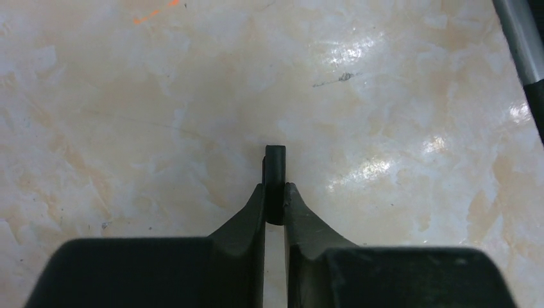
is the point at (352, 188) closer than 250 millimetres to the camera Yes.
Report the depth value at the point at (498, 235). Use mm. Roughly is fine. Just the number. 150
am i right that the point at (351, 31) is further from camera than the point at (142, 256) Yes.
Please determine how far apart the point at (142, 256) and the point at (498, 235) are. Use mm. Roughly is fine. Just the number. 184
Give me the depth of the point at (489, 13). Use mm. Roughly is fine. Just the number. 145
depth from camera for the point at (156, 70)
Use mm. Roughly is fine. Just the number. 157
